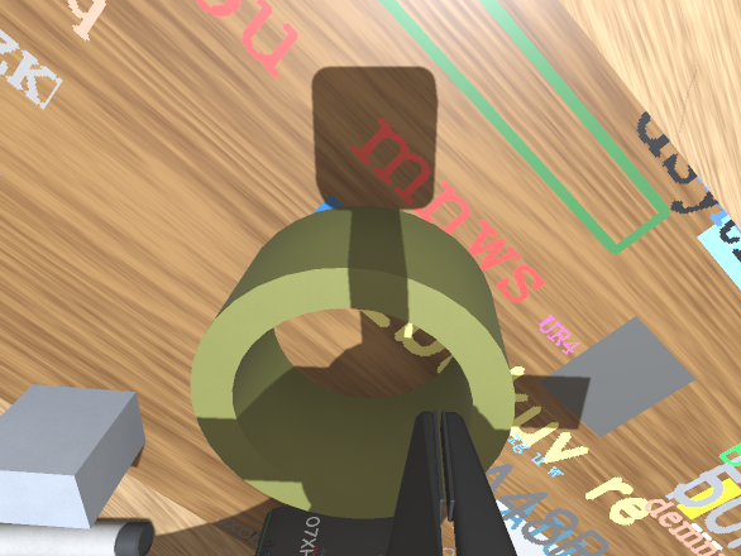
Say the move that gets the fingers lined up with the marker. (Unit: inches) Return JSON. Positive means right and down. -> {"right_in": -7, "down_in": 6}
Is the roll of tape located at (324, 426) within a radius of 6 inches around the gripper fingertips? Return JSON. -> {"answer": true}
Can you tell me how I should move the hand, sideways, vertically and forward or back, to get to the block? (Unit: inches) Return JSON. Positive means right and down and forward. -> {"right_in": -5, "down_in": 3, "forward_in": 2}
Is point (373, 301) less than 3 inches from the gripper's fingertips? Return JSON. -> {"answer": true}
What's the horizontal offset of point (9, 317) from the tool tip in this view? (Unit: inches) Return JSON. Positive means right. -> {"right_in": -7}
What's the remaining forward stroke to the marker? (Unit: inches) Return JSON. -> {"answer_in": 3}
